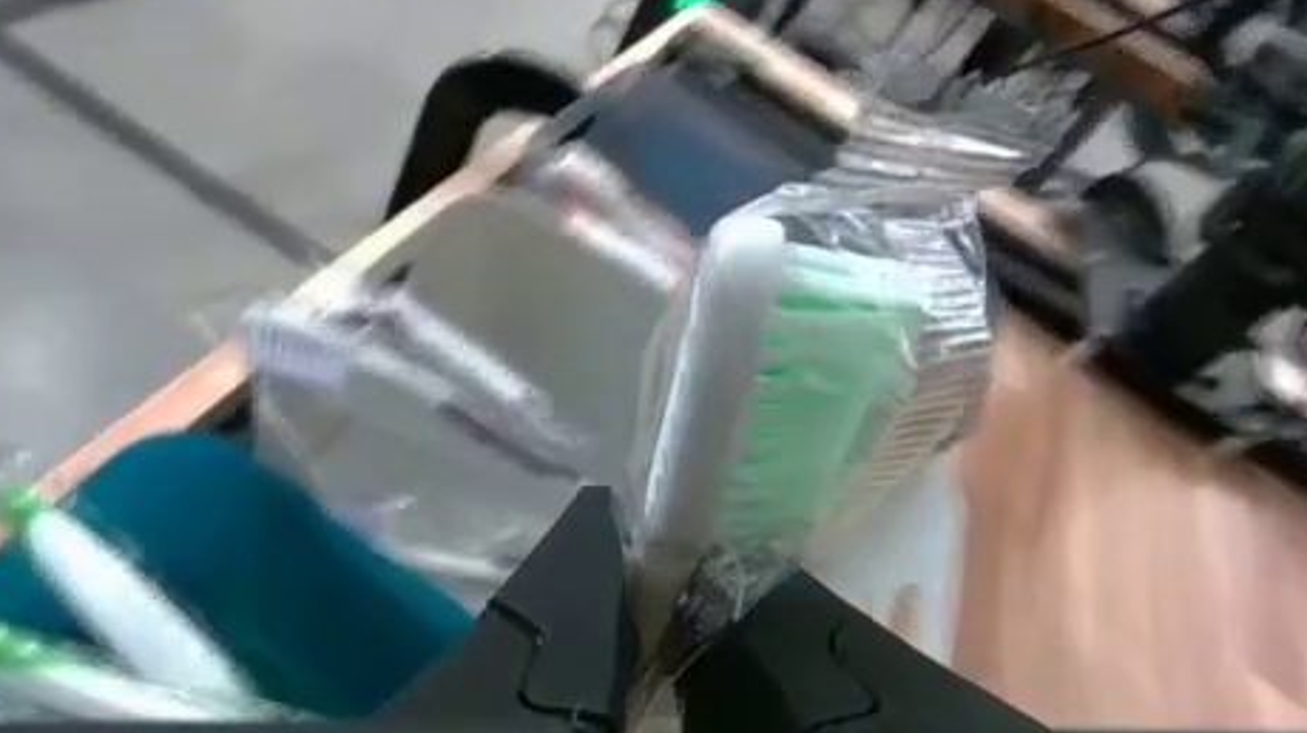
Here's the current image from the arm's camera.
Prompt: Looking at this picture, how long is the toothbrush near <115, 598>? Round it.
Response: 7 cm

Prompt: Which sits closer to the camera, the toothbrush near <115, 598> or the teal bin, in this frame?
Response: The toothbrush

Prompt: Say how far the teal bin near <322, 615> is from the toothbrush near <115, 598>. Round it.
Response: 5 cm

